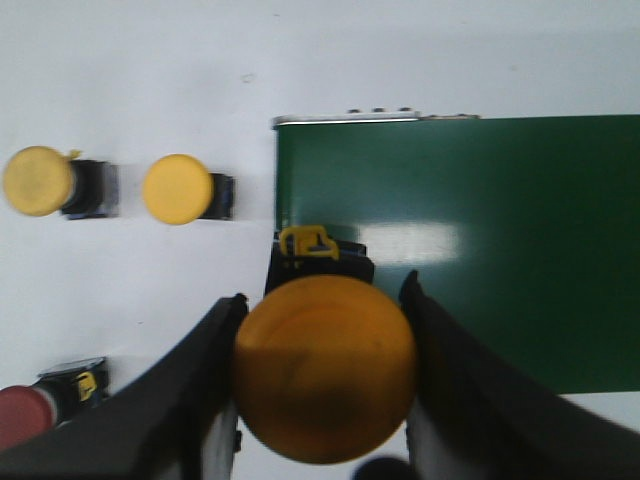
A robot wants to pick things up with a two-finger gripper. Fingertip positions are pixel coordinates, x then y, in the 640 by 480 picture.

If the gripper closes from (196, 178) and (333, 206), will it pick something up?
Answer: No

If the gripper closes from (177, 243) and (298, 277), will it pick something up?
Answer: No

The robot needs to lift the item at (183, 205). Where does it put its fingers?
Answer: [[175, 243], [208, 145]]

